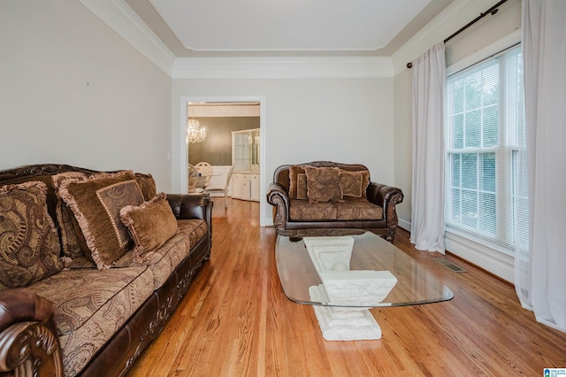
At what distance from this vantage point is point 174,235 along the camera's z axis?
6.95ft

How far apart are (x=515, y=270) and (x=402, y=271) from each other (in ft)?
3.60

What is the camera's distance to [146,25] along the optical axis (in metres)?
3.31

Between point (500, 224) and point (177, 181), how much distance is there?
4.24 meters

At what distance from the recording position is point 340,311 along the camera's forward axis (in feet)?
5.49

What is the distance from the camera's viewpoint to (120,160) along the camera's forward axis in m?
3.03

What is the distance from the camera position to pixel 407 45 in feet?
13.0

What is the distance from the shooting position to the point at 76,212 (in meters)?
1.56

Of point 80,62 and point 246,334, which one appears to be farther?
point 80,62

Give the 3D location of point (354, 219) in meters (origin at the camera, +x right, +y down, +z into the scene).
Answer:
(0.84, 0.36, 3.36)

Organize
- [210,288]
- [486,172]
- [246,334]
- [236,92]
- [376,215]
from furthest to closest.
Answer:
[236,92] > [376,215] > [486,172] > [210,288] > [246,334]

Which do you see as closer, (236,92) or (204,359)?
(204,359)

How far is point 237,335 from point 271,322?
0.24 metres

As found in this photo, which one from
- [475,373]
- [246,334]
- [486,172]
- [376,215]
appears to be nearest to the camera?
[475,373]

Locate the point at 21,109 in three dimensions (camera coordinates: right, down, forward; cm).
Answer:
(-170, -51, 185)

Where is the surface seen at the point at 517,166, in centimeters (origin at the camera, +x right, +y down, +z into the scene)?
(195, -18, 236)

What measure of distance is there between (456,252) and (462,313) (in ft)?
4.54

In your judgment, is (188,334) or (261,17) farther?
(261,17)

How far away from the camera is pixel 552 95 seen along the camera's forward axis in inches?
71.3

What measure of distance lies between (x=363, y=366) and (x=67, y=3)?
127 inches

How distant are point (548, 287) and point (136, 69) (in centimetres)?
425

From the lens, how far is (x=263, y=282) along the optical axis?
7.93ft

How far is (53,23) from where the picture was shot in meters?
2.09
